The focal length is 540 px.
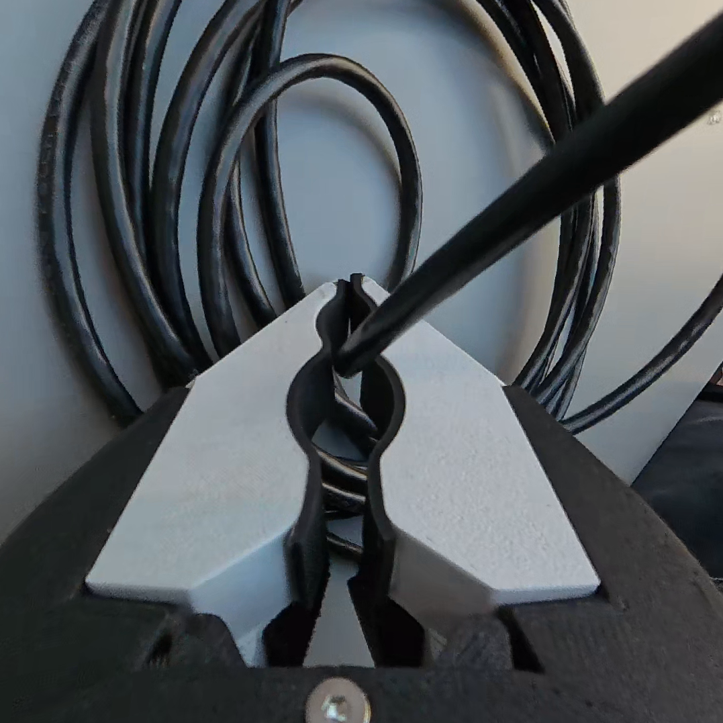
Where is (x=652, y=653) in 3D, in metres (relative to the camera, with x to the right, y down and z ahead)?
(0.031, 0.031, 0.060)

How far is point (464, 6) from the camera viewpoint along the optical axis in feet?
0.575

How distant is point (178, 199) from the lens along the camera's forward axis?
0.383 ft

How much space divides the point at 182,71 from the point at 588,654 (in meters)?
0.132

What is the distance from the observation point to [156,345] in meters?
0.119

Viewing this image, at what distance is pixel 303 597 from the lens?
0.080 meters

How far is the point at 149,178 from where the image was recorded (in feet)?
0.379

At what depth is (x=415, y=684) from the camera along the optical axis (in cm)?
5.4

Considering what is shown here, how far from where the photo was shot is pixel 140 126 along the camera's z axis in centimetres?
11.0

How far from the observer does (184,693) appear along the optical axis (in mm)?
53

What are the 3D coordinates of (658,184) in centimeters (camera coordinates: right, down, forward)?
(15.3, -9.3, 27.7)

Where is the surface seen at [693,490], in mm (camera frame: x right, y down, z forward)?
(172, 66, 289)

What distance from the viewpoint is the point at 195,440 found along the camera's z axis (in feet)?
0.281
